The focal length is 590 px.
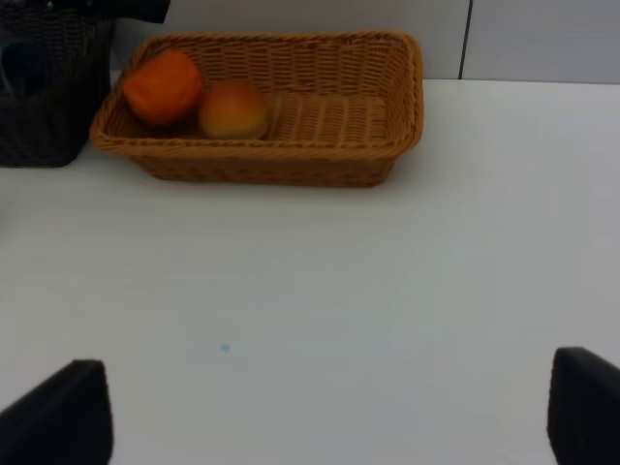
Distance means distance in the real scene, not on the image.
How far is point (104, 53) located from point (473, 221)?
0.40 m

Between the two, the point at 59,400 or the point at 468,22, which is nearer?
the point at 59,400

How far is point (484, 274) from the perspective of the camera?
486mm

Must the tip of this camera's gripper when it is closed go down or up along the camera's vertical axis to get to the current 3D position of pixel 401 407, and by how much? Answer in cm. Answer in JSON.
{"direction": "down", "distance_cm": 8.9}

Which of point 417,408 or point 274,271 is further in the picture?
point 274,271

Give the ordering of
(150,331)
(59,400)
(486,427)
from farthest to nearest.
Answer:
1. (150,331)
2. (486,427)
3. (59,400)

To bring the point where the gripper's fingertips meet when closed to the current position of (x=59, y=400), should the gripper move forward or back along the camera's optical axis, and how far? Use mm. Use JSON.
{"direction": "back", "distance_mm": 26}

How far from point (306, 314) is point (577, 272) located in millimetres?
224

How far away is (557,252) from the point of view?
0.50 metres

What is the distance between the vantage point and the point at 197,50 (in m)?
0.65

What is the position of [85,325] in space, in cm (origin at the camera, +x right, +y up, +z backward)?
(-17.8, -7.1, -46.7)

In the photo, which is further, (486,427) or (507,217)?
(507,217)

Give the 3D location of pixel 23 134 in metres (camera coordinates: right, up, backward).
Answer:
(-0.272, 0.095, -0.561)

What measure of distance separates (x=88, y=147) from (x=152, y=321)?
9.79 inches

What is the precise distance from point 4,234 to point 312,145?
0.29m

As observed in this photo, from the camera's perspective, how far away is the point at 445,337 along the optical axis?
1.462 feet

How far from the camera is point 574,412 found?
11.2cm

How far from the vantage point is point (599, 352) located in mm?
432

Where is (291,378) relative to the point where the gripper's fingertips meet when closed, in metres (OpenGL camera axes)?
(-0.018, -0.074, -0.306)

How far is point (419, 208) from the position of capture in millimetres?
543

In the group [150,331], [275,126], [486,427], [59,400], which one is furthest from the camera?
[275,126]

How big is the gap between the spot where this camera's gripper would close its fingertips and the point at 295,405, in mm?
305

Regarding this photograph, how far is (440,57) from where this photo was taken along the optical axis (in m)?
0.67

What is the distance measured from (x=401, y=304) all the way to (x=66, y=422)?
390 mm

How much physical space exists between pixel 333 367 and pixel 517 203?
0.787 feet

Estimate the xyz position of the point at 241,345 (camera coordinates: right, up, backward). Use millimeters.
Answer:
(-54, -84, -448)

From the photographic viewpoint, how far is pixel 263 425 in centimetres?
40.3
